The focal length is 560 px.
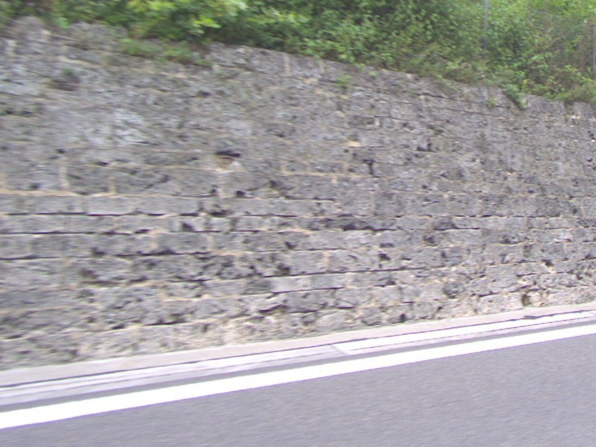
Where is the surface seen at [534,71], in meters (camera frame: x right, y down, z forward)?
(3.91, -2.43, 8.71)

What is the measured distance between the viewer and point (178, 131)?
5.95 m

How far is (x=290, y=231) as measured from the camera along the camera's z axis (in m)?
6.16

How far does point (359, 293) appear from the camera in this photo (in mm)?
6387

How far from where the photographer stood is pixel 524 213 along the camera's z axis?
7.69 m

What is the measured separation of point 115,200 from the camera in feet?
18.3

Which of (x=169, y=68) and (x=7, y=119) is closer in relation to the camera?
(x=7, y=119)

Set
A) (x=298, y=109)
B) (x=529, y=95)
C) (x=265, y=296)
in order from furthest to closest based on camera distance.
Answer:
(x=529, y=95) > (x=298, y=109) > (x=265, y=296)

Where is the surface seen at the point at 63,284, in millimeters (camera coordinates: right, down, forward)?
(-2033, 506, 5259)

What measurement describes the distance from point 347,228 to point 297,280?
2.96 ft

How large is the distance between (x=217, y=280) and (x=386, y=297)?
6.52 ft

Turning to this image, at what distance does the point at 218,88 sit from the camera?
20.3 ft

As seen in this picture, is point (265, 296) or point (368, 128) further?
point (368, 128)

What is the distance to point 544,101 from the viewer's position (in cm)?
842

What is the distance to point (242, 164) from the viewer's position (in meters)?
6.11

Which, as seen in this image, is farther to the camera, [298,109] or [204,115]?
[298,109]

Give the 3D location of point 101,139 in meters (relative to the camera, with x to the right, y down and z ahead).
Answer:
(-1.86, -0.78, 5.66)

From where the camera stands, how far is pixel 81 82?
222 inches

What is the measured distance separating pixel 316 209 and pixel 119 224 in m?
2.08

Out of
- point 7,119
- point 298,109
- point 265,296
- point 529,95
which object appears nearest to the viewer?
point 7,119

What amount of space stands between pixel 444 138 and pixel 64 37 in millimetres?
4590

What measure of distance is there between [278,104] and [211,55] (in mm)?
888

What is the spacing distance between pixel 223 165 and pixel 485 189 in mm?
3632
